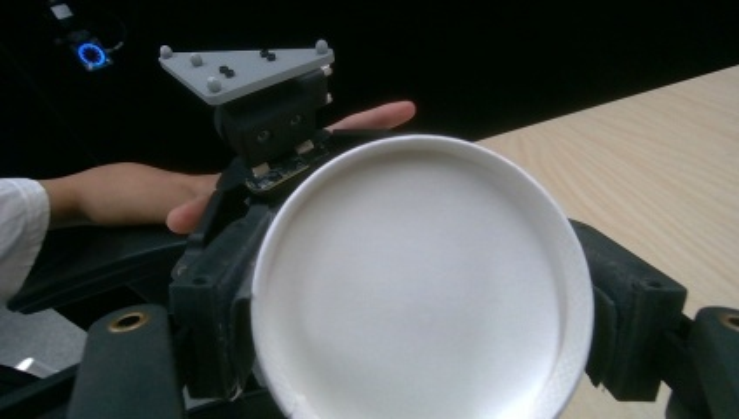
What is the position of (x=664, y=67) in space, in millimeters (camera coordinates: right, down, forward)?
(776, -372, 986)

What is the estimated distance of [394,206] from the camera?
0.080 metres

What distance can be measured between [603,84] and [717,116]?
718 millimetres

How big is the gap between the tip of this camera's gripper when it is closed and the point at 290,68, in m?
0.109

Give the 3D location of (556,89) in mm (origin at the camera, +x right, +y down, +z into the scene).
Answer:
(497, -315, 997)

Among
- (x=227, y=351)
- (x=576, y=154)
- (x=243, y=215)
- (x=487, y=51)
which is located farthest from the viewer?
(x=487, y=51)

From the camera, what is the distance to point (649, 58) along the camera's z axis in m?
0.969

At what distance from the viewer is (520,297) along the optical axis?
7.7 centimetres

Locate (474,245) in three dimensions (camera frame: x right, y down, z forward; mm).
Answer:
(22, 8, 79)

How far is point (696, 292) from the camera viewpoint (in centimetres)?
24.7

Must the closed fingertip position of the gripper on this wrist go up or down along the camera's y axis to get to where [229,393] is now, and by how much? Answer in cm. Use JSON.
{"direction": "down", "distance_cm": 2.7}

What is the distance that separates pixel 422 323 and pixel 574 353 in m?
0.028

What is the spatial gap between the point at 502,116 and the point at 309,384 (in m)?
1.070

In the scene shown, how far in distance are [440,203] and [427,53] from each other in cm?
92.8

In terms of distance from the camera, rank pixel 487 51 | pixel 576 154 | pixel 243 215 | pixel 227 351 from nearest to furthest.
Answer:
pixel 227 351 → pixel 243 215 → pixel 576 154 → pixel 487 51

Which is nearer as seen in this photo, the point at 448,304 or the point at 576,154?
the point at 448,304

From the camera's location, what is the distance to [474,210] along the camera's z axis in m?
0.080

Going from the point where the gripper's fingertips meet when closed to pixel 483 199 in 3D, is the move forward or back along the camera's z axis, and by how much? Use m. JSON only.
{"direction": "back", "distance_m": 0.033}

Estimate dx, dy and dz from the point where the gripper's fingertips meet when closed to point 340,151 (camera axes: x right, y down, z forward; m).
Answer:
(-0.025, -0.039, 0.100)

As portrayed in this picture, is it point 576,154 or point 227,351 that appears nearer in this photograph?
point 227,351

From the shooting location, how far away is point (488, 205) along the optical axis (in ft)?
0.262

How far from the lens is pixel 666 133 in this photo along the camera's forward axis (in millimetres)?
380

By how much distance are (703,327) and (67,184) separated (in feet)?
1.506

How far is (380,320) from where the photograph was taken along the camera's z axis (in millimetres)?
76

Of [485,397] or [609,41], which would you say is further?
[609,41]

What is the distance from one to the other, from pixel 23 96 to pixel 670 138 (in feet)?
4.190

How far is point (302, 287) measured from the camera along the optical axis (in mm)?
75
